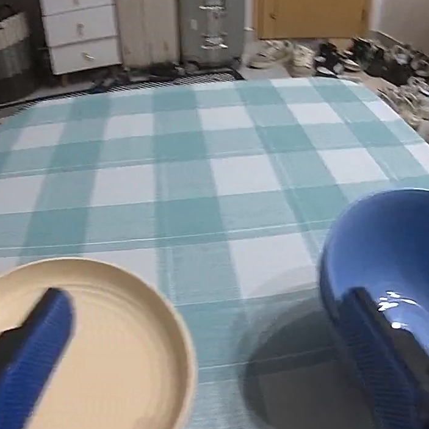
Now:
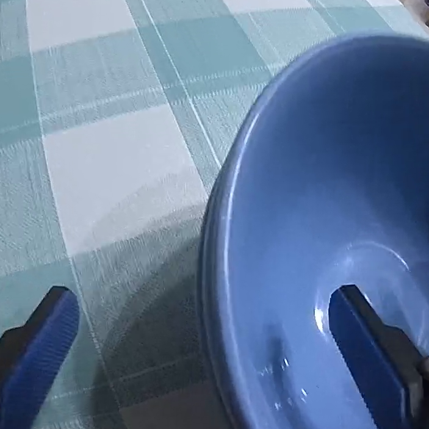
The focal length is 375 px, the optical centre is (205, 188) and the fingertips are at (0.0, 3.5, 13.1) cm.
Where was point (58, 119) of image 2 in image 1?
[237, 234]
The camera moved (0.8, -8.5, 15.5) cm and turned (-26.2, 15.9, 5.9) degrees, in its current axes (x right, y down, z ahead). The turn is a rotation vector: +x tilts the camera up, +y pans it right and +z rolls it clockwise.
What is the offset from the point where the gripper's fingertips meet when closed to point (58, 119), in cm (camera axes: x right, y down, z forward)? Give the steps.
Match in image 1: (237, 234)
Lens distortion: too large to triangulate
Depth ≈ 20.0 cm
Right of the camera ≈ -8.4 cm
Down from the camera ≈ -3.9 cm
From the fingertips = (right, down, depth) - fingertips = (-8.4, -3.9, 20.0) - (0.0, 3.5, 13.1) = (-8.4, -7.4, 6.9) cm
Between the fingers? no
